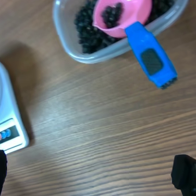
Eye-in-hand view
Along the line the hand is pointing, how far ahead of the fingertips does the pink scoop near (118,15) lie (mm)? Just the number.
203
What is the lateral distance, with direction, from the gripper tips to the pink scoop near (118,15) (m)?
right: 0.036
